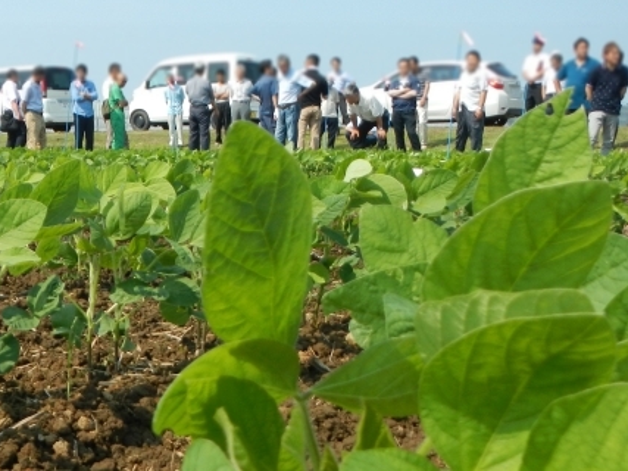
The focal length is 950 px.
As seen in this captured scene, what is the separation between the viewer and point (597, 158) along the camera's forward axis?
771cm

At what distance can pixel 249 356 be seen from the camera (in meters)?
0.57

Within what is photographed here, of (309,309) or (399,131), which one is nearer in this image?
(309,309)

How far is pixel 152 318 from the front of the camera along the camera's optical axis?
2.60 meters

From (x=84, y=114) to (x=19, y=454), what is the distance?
1491cm

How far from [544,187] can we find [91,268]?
1646 mm

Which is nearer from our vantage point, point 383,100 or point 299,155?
point 299,155

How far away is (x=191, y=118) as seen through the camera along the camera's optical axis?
14.9 m

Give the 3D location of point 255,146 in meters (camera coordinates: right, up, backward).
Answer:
(-0.03, 0.05, -0.53)

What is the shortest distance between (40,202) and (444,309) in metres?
0.95

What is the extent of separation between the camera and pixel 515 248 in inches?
21.9

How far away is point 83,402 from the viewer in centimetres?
182

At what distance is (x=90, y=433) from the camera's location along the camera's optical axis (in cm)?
166

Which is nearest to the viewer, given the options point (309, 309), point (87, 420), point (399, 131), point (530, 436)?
point (530, 436)

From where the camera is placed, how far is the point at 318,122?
569 inches

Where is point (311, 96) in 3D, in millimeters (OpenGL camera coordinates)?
(-53, 2080, -14294)

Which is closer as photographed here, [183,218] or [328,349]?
[183,218]

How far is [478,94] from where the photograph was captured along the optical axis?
44.6 ft

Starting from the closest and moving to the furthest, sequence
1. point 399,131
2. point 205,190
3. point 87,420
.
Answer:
point 87,420 → point 205,190 → point 399,131

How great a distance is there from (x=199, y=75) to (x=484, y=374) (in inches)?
590

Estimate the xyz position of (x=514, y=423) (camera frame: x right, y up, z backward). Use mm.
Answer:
(105, -100, -518)

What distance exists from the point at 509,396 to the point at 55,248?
121cm

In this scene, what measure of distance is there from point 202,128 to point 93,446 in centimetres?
1350
